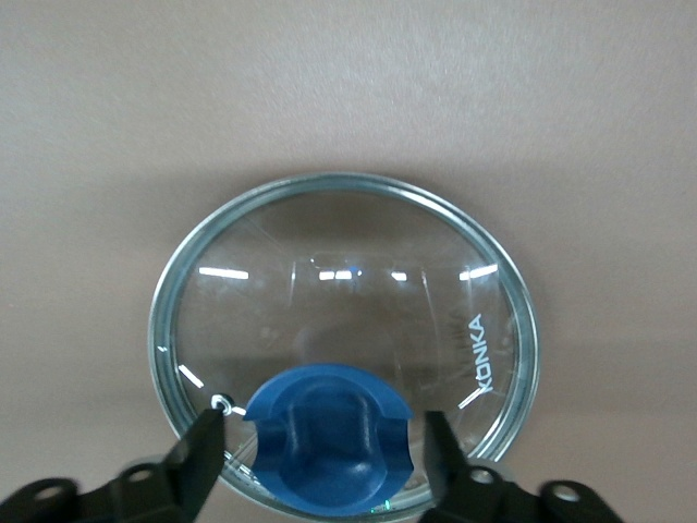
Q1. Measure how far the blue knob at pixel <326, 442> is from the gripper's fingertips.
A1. ~16 millimetres

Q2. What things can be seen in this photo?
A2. A round glass lid with a blue knob on a plain surface, and two black gripper fingers.

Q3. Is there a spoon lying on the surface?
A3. No, there is no spoon in view.

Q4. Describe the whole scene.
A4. A clear, round glass lid with a blue knob rests on a plain greyish-beige surface, with the word KONKA printed in white on the glass. Two black gripper fingers reach in from the bottom of the view, one on each side of the knob. Bright reflections of lights show on the glass.

